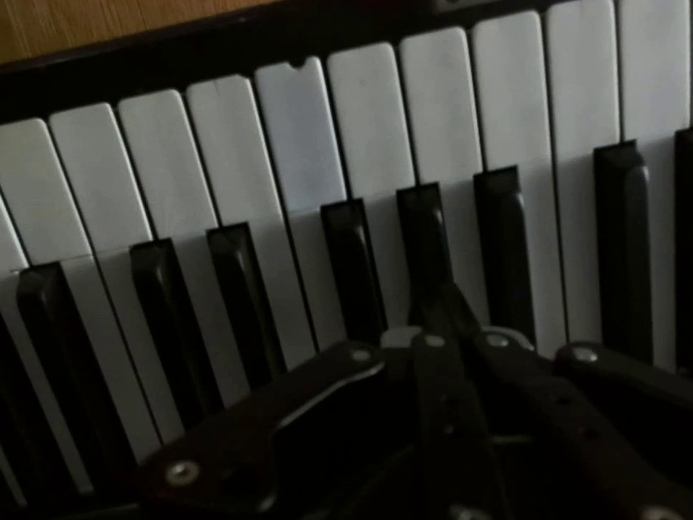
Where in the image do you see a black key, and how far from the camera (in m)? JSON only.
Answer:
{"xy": [424, 224], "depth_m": 0.183}

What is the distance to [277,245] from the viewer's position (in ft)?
0.619

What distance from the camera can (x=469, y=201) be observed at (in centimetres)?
18.7

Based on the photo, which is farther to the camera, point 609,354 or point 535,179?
point 535,179

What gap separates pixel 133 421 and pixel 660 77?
0.227 metres

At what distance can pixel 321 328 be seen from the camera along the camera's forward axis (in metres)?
0.199

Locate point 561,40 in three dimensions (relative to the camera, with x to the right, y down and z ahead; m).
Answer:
(0.069, -0.071, 0.174)

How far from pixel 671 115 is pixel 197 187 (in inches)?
6.42

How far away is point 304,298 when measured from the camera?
0.197m

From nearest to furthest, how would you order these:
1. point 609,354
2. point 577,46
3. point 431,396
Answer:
point 431,396, point 609,354, point 577,46

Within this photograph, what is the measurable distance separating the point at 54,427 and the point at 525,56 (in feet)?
0.724

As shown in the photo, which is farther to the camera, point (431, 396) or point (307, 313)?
point (307, 313)

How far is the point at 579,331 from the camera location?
0.670ft

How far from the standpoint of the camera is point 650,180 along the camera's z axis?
188 millimetres

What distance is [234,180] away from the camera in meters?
0.182

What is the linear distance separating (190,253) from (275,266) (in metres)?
0.031

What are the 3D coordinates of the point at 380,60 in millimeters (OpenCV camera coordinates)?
(11, -65, 173)

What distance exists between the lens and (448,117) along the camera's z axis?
179 millimetres
